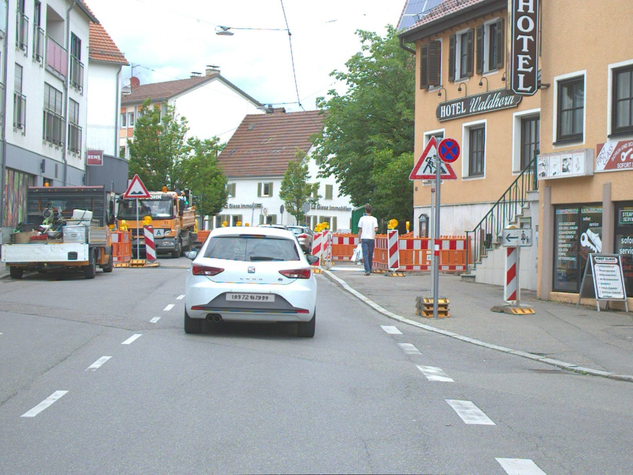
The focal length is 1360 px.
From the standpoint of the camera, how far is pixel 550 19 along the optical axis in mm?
27188

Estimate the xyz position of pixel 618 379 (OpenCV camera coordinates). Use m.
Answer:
(3.28, 1.53, 14.71)

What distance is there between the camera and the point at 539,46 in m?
27.2

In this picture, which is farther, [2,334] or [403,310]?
[403,310]

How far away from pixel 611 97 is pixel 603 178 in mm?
1529

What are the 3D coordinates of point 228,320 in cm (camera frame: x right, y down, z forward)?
(-110, 102, 1693)

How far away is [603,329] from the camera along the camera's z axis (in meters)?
21.2

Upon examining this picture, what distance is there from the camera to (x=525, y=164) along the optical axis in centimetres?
3535

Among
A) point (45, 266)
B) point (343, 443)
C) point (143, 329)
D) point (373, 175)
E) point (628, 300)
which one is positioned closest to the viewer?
point (343, 443)

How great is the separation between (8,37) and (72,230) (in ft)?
38.3

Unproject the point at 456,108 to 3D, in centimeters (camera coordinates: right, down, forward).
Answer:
(409, -374, 3945)

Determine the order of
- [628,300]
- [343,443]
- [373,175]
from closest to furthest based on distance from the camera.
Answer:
1. [343,443]
2. [628,300]
3. [373,175]

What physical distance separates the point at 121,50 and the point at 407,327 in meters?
58.5

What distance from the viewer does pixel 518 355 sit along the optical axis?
56.6ft

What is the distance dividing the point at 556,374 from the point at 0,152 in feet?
99.4

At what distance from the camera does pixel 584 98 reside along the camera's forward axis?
27104 mm

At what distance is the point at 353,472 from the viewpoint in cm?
825

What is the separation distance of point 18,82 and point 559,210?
23.4 meters

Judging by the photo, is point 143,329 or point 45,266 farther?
point 45,266

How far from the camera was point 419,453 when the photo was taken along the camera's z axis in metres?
9.18

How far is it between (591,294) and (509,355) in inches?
299

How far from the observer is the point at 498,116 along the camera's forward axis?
37.0 meters

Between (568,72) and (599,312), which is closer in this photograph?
(599,312)
